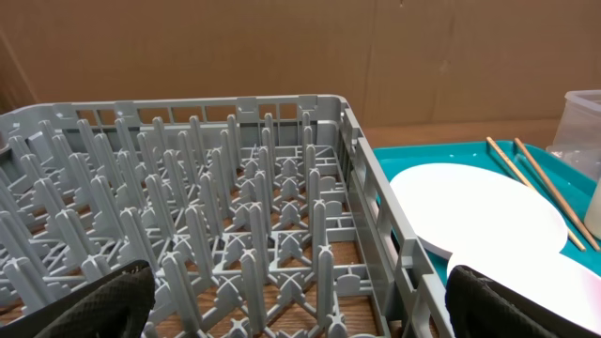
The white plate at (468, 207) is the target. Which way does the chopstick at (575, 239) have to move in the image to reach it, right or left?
left

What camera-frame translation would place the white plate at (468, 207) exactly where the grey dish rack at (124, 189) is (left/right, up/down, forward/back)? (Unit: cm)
left 43.2cm, up 2.3cm, back 0.4cm

